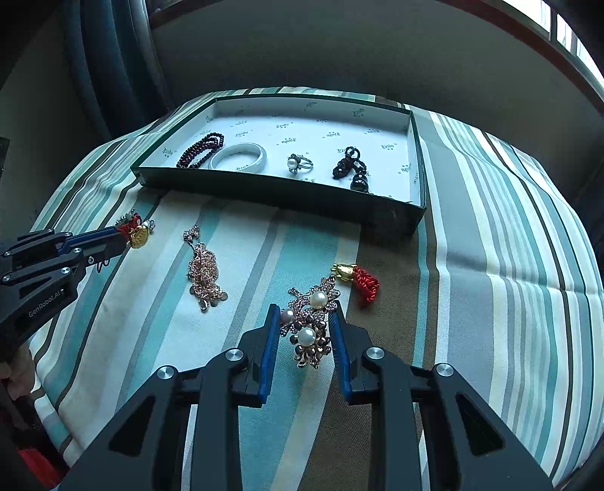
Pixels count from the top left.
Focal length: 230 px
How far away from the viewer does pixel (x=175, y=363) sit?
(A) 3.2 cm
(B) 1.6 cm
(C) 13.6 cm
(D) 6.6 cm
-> C
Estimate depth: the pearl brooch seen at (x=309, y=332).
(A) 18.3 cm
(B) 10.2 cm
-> B
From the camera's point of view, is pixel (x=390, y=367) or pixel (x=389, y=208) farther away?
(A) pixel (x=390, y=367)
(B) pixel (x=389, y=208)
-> B
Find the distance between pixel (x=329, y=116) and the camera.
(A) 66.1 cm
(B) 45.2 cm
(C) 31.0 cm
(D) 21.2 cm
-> C
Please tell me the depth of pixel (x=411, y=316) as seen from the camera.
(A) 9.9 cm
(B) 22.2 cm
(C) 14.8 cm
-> C
